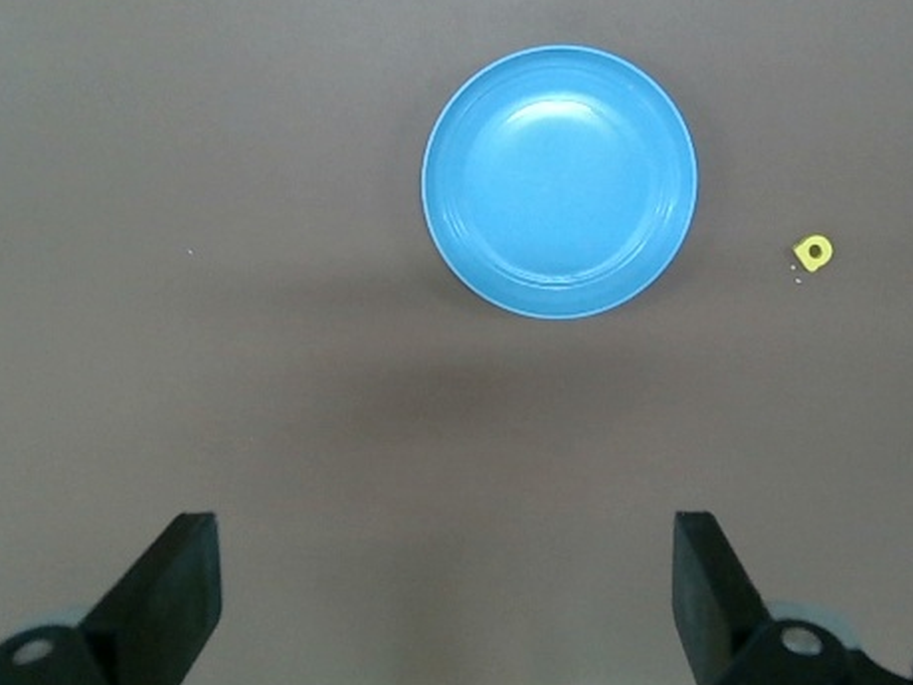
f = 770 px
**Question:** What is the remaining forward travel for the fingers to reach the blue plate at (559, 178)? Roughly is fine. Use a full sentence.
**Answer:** To be level with the blue plate at (559, 178), the gripper must still advance 16 in.

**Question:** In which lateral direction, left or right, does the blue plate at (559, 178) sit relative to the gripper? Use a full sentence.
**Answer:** The side of the gripper that the blue plate at (559, 178) is on is the right.

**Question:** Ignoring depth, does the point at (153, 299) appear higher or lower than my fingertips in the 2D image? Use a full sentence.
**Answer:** In the 2D image, the point at (153, 299) appears higher than the fingertips.

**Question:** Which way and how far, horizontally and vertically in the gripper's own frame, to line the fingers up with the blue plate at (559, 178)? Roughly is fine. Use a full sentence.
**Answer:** It's 2 in to the right and 3 in up in the gripper's frame.

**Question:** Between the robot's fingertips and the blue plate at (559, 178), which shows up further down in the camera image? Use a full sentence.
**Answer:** In the camera image, the robot's fingertips appear further down.

